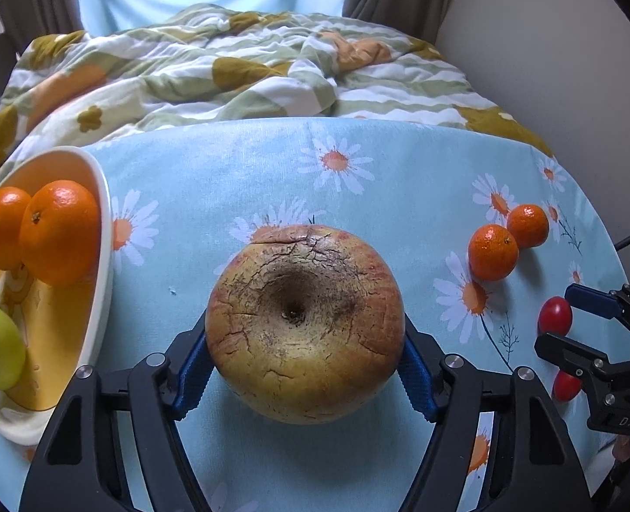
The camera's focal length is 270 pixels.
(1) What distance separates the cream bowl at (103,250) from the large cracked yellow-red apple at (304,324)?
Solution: Just about 9.7 cm.
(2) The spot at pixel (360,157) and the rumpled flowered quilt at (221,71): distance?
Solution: Around 46.4 cm, point to point.
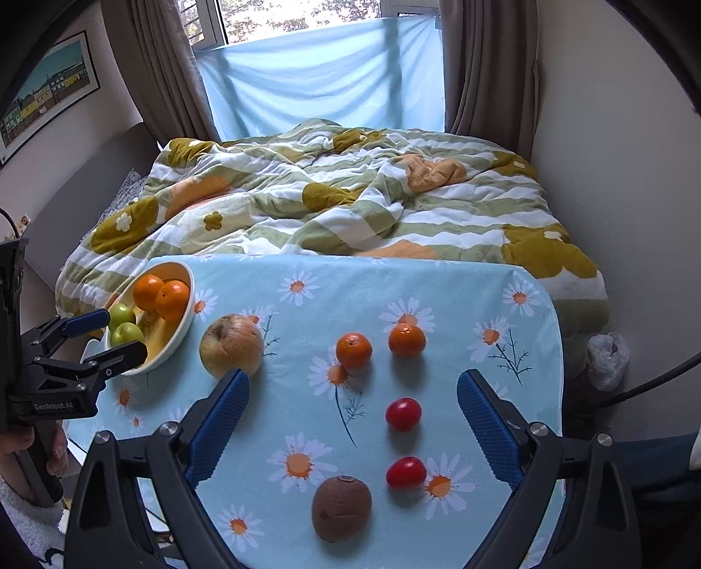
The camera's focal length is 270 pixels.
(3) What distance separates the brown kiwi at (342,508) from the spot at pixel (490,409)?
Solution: Just about 16.4 cm.
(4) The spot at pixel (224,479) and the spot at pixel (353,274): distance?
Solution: Around 29.6 cm, point to point.
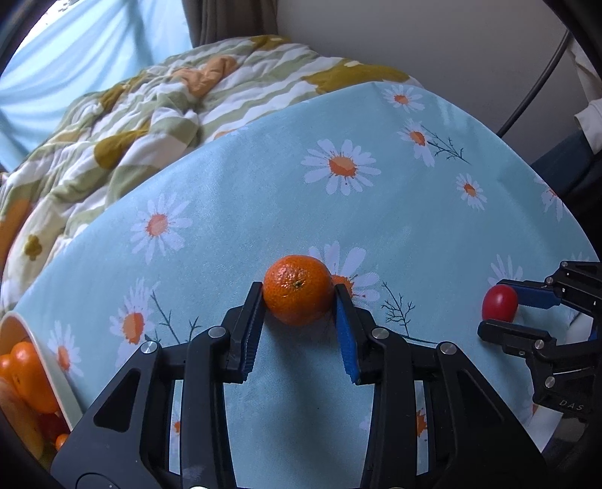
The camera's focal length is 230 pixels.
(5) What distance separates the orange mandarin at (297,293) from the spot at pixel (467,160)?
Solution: Just about 22.8 cm.
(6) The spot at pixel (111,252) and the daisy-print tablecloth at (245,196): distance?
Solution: Around 11.8 cm, point to point.
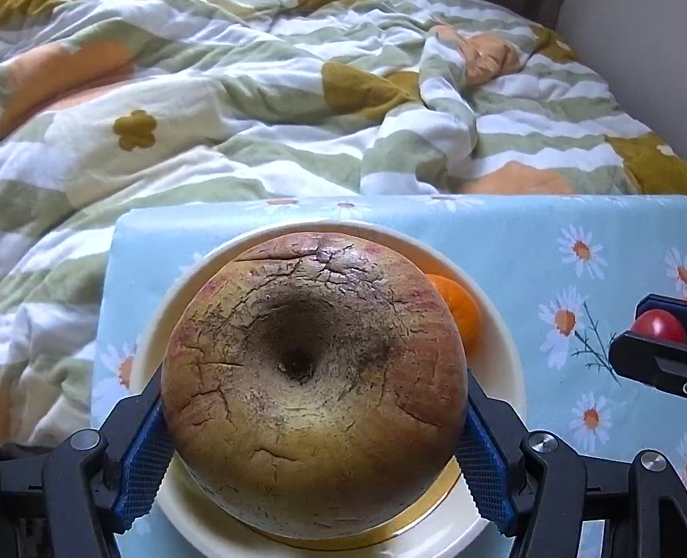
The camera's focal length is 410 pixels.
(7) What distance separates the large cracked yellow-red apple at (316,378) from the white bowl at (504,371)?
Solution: Just about 17.0 cm.
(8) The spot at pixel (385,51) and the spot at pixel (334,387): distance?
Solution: Around 82.9 cm, point to point.
